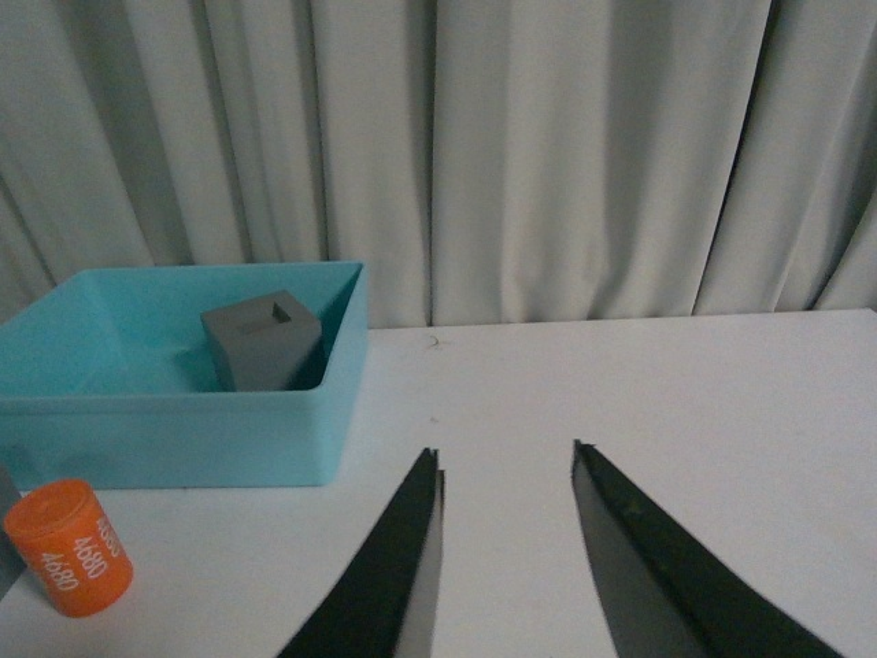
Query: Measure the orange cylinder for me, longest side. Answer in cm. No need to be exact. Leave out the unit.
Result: 9
